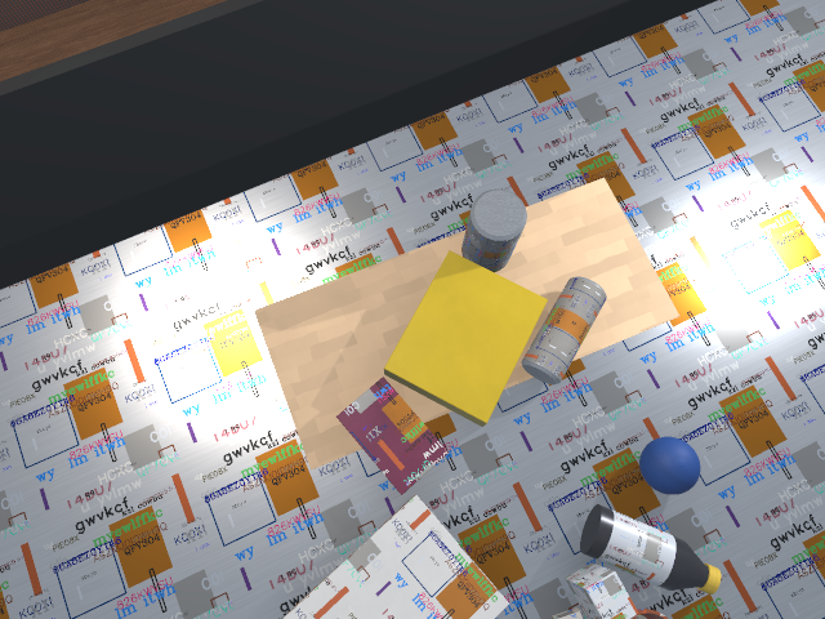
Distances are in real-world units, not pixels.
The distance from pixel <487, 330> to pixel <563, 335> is 9 cm.
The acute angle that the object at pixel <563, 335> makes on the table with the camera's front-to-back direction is 28 deg.
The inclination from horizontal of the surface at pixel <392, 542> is 0 deg.
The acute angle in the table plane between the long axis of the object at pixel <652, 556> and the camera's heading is 71 deg.
